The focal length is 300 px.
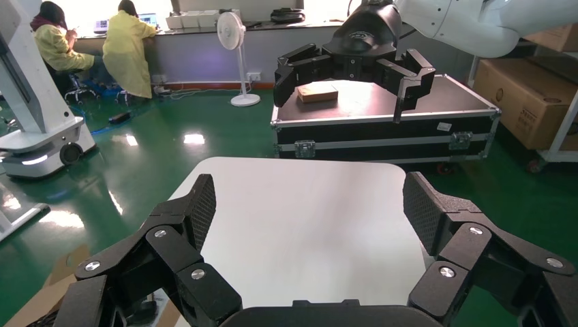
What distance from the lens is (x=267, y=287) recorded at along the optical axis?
0.612 metres

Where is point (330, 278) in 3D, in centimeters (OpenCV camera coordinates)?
(8.6, 23.6, 62.8)

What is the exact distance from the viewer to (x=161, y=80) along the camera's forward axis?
11.792 ft

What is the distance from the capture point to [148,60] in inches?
136.64

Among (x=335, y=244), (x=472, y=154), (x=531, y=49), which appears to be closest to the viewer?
(x=335, y=244)

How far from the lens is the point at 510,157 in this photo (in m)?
2.200

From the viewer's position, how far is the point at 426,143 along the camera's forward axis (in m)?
1.767

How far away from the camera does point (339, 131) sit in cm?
174.9

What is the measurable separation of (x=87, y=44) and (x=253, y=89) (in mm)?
1985

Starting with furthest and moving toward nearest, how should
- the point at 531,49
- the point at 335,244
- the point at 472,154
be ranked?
the point at 531,49, the point at 472,154, the point at 335,244

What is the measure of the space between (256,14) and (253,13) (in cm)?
4.1

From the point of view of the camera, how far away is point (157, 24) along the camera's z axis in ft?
11.424

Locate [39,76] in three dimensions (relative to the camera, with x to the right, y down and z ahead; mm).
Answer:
(-1678, -610, 1972)

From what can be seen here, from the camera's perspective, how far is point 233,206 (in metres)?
0.831

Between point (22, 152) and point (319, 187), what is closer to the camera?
point (319, 187)

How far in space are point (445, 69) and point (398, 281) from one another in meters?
3.112

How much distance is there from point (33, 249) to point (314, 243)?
60.50 inches

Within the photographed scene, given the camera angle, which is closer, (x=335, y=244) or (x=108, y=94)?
(x=335, y=244)

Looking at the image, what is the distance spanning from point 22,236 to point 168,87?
8.190 ft

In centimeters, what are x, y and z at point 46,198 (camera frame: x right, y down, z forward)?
(-148.3, 19.1, 178.7)

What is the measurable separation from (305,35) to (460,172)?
2.093m

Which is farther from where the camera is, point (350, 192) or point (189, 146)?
point (189, 146)

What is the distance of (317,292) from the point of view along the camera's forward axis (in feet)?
1.966
